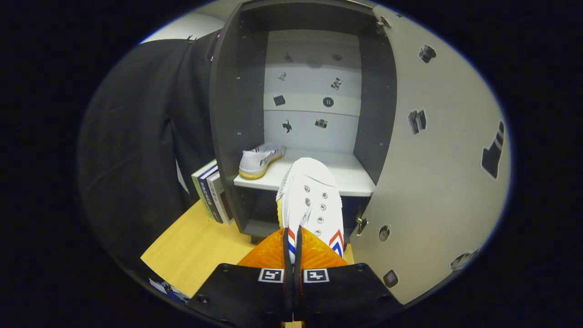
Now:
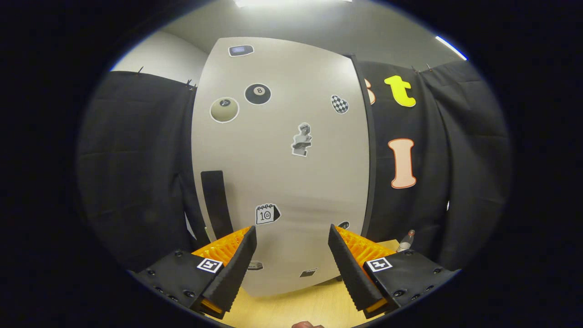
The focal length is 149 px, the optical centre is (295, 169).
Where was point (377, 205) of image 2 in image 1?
hidden
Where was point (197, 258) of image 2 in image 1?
on the gripper
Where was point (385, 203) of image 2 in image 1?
hidden
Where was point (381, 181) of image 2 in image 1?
hidden
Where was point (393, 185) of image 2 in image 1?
hidden
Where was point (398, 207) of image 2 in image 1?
hidden
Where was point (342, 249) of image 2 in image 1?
on the gripper
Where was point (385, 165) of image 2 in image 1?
hidden
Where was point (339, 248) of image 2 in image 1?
on the gripper
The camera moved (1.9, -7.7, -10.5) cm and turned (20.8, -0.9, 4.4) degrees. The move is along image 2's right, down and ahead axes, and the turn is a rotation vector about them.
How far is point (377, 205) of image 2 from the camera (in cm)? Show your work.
Same point in image 1: hidden, so can't triangulate
Depth by eye ~ 70.8 cm
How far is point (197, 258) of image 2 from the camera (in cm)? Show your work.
Same point in image 1: it moves with the camera, so can't triangulate
Depth by eye ~ 6.5 cm
